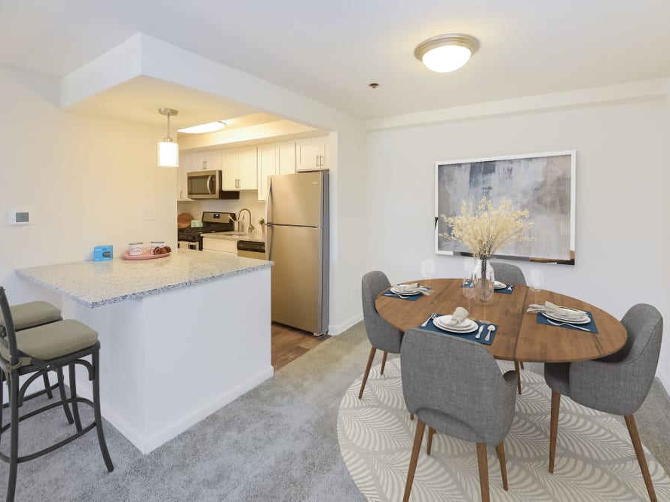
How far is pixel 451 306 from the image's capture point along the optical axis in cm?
216

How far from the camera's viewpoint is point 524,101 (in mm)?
3101

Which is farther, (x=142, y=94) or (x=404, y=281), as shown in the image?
(x=404, y=281)

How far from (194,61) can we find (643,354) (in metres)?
2.90

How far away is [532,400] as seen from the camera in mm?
2463

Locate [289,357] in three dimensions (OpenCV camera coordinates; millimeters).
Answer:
(-410, 956, 3255)

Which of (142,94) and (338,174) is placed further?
(338,174)

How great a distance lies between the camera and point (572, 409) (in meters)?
2.33

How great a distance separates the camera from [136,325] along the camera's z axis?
203 centimetres

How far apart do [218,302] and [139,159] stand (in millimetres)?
1708

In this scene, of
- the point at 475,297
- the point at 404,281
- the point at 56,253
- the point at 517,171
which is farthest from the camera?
the point at 404,281

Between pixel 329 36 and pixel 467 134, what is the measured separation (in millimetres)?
1994

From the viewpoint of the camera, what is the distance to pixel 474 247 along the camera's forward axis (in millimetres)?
2315

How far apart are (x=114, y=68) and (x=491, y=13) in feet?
7.11

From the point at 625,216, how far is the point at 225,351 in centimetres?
329

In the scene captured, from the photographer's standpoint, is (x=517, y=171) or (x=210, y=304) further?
(x=517, y=171)

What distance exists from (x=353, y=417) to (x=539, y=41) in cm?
254

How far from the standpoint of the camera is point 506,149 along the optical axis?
3344mm

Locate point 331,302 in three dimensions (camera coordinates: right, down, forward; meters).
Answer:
(-0.03, 0.55, 3.83)

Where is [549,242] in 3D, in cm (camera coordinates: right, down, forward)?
(191, -7, 315)

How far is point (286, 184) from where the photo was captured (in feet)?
12.7

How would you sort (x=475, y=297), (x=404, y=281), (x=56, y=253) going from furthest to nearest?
(x=404, y=281) → (x=56, y=253) → (x=475, y=297)

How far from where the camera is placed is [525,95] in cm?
305
